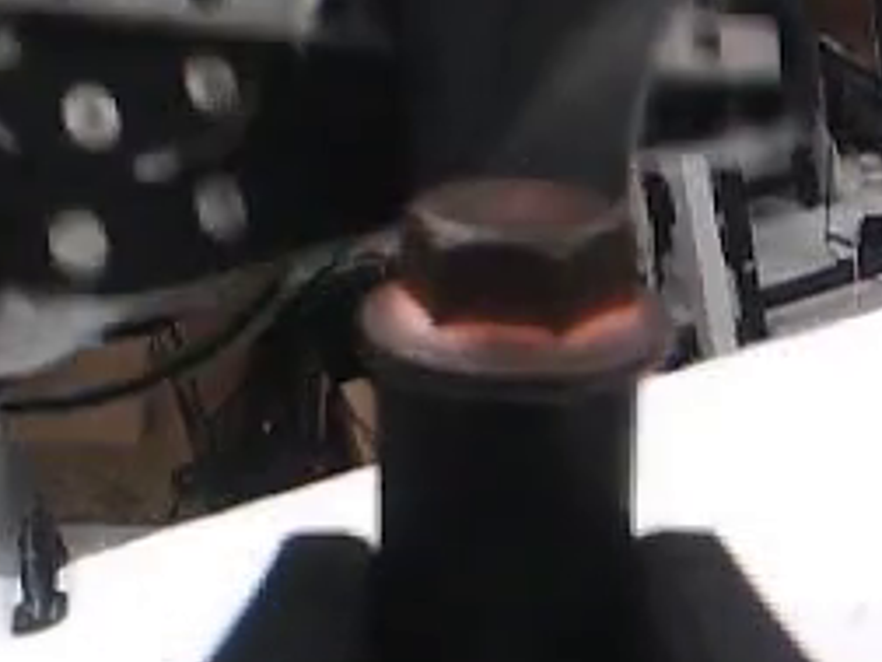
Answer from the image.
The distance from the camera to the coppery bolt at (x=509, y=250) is 0.10 m.
